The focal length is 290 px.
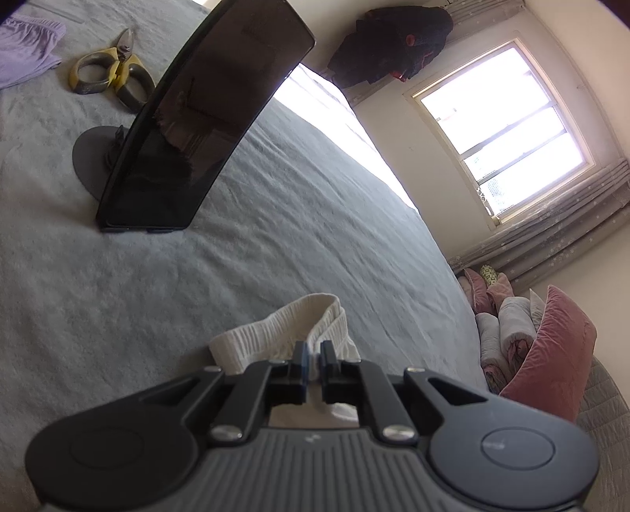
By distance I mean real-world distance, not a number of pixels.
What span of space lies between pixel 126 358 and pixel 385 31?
2.454 meters

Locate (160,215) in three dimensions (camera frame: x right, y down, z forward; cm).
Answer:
(-9.7, -3.9, 16.6)

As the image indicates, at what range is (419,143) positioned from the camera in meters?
2.231

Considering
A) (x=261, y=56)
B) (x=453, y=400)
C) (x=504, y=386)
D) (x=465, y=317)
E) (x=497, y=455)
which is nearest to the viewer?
(x=497, y=455)

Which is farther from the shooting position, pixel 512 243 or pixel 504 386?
pixel 512 243

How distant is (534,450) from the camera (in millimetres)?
43

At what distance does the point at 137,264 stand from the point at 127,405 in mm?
106

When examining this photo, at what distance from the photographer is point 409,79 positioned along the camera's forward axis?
6.678 feet

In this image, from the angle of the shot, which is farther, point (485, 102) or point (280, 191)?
point (485, 102)

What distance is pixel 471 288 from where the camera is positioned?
78.36 inches

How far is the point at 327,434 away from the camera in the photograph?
0.060 metres

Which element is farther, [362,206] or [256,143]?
[362,206]

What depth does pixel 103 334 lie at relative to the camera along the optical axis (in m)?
0.109

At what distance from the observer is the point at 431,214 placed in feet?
7.821

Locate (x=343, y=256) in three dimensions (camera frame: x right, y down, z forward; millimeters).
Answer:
(40, -27, 380)

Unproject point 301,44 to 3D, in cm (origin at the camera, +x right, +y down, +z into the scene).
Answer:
(-0.7, -14.5, 14.1)

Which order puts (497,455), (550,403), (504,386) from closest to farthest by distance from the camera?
(497,455)
(550,403)
(504,386)

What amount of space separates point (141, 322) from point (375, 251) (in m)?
0.424

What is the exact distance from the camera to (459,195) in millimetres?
2267

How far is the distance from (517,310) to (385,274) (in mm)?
1117

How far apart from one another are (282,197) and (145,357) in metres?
0.243

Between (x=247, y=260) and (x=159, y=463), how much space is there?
18.6 cm

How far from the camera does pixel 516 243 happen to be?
2.044m
